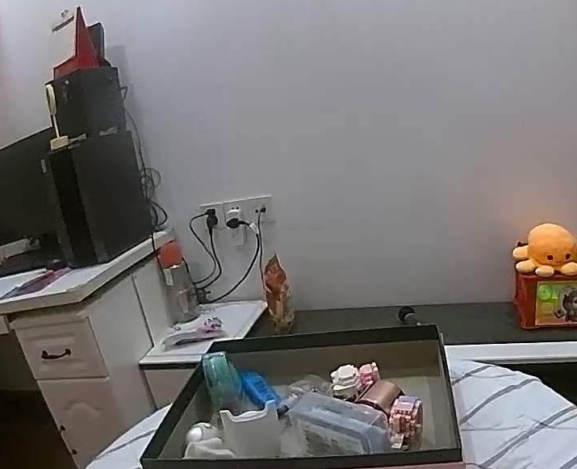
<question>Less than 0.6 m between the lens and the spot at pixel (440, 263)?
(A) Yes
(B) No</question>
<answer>(B) No</answer>
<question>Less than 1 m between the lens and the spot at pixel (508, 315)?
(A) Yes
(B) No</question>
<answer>(B) No</answer>
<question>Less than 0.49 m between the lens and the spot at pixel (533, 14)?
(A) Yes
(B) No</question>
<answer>(B) No</answer>
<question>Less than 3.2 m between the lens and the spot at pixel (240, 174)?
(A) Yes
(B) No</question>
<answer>(A) Yes</answer>
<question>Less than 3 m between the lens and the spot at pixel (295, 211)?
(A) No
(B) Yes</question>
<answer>(B) Yes</answer>
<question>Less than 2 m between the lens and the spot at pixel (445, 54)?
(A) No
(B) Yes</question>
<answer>(B) Yes</answer>
